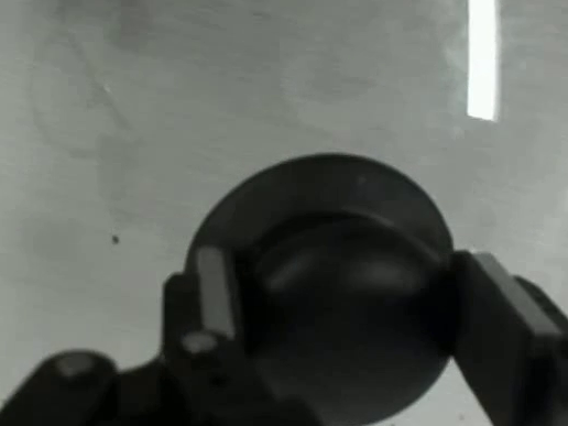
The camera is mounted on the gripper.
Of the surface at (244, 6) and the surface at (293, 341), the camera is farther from the surface at (244, 6).
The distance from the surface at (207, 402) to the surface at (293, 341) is 5.0 centimetres.
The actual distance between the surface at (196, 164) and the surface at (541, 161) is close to 17.8 centimetres.
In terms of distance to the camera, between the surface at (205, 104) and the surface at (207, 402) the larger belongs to the surface at (205, 104).
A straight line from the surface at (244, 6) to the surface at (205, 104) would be 5.6 centimetres long.
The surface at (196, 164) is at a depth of 44.1 centimetres.
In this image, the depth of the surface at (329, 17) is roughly 40.2 centimetres.
